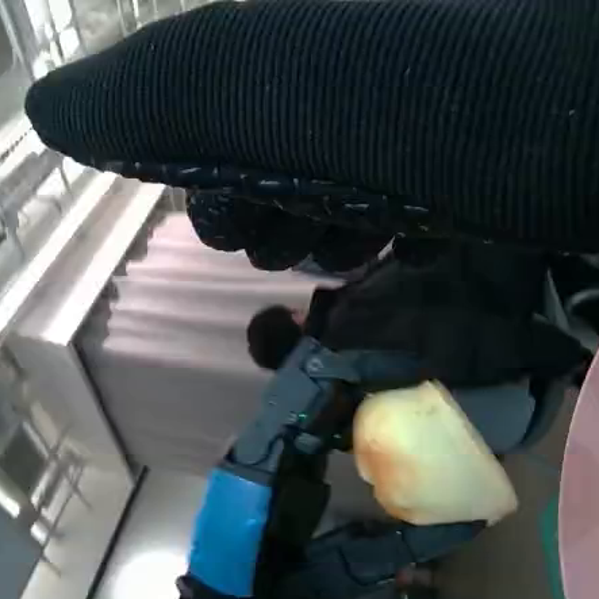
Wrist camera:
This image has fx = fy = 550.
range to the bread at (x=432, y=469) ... 0.179 meters
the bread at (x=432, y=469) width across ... 0.043 meters
